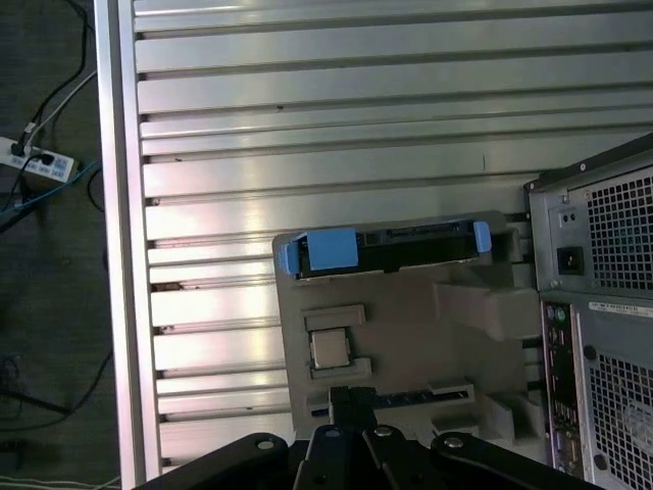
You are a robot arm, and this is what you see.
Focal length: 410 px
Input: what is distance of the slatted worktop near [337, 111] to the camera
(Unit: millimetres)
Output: 386
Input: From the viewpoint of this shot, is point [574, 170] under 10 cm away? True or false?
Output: false
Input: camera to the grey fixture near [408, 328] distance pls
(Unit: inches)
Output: 14.5
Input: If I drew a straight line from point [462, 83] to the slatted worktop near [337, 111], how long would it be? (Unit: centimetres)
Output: 12.5
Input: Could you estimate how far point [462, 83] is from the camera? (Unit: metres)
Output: 0.389
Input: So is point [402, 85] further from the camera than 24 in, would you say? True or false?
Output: false
